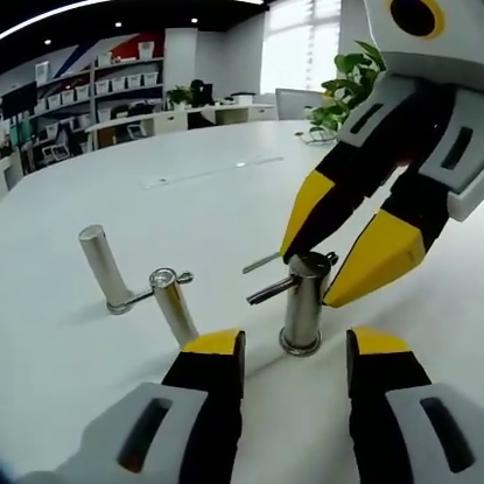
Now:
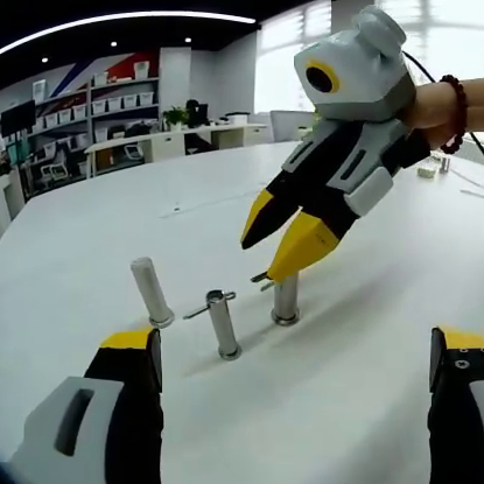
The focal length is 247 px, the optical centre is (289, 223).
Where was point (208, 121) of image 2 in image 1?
[212, 101]
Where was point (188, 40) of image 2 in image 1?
[194, 20]
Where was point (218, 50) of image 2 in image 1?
[225, 31]
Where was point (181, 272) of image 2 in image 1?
[153, 247]
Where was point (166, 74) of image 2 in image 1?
[171, 54]
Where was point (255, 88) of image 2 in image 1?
[262, 69]
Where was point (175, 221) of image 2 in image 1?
[159, 192]
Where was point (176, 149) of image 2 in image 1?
[178, 127]
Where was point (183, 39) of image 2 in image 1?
[189, 19]
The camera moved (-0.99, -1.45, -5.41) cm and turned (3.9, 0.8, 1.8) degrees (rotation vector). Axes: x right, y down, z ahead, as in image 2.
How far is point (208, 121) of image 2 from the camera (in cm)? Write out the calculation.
In image 1: (212, 101)
Lens distortion: too large to triangulate
Estimated depth ≈ 363.0 cm
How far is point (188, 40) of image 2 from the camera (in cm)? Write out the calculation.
In image 1: (194, 20)
Lens distortion: too large to triangulate
Estimated depth ≈ 416.7 cm
